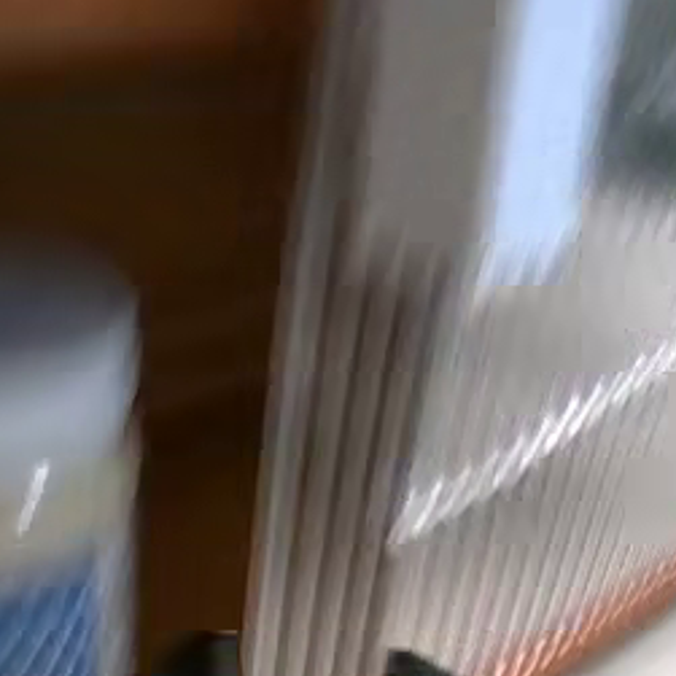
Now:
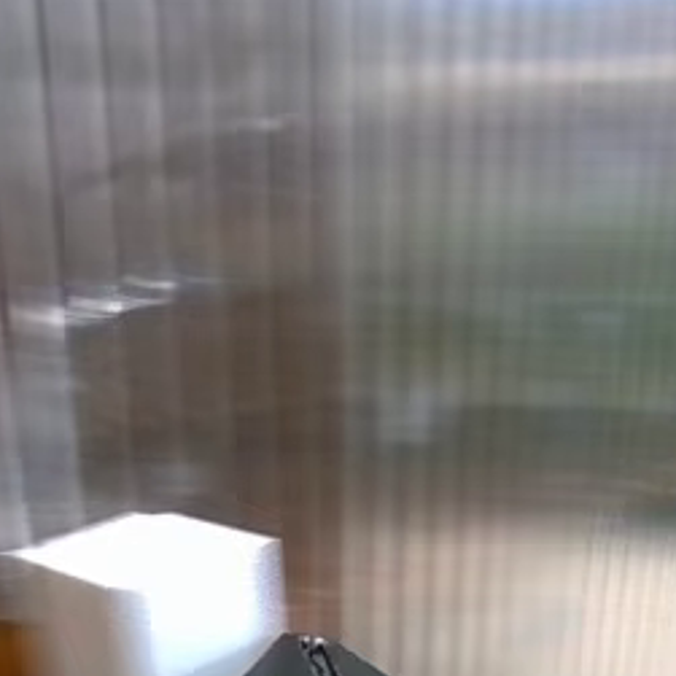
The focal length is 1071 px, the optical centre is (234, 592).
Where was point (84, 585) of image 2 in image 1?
out of view
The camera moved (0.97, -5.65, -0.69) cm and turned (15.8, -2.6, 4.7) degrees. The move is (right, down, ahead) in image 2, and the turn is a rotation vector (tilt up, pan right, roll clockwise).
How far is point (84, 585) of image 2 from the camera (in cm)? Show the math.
Same point in image 1: out of view, so can't triangulate
Depth ~ 9.7 cm
